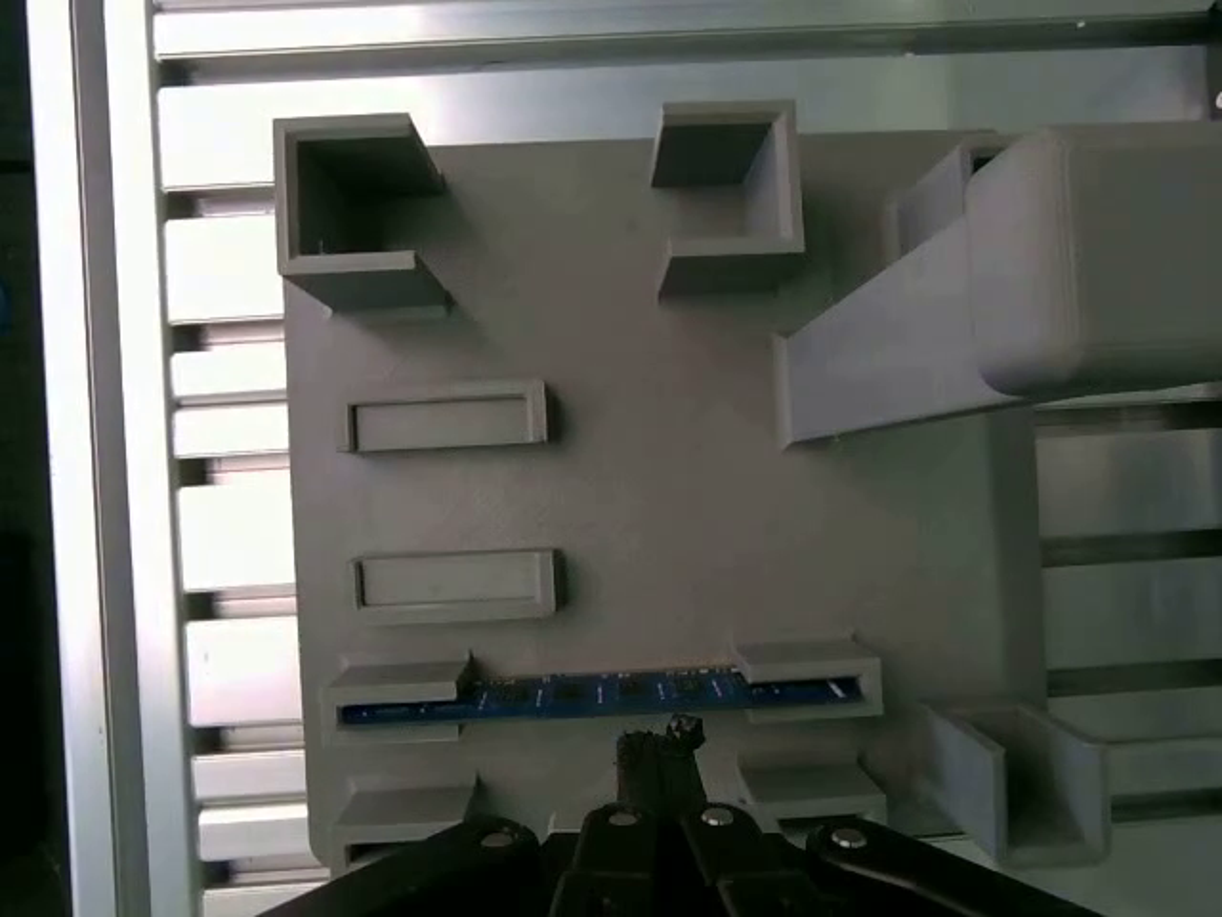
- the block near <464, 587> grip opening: 2 cm
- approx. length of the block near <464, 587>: 5 cm
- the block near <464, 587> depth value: 21 cm
